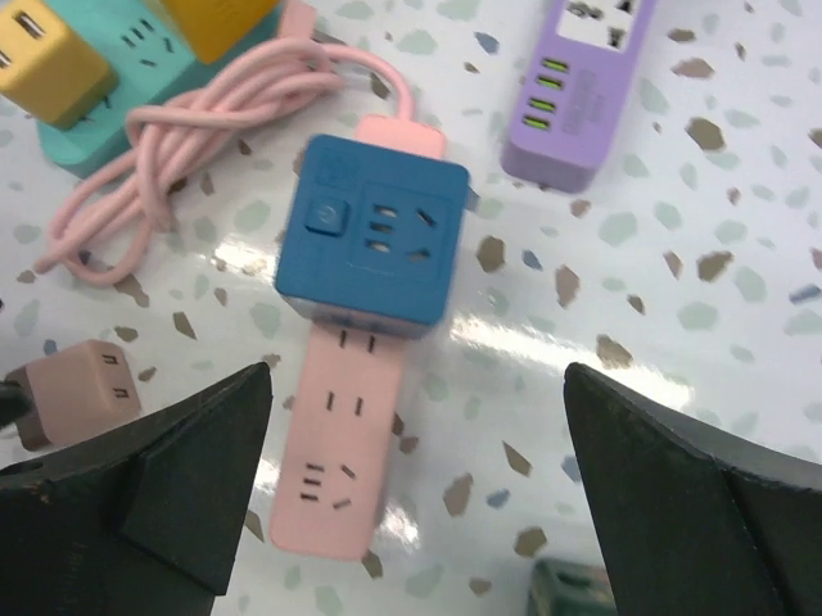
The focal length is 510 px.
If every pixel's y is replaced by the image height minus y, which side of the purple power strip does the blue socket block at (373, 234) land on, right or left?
left
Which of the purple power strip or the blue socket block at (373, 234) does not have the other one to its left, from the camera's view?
the blue socket block
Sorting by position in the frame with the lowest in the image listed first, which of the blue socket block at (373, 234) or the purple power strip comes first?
the blue socket block
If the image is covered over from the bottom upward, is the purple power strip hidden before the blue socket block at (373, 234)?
no
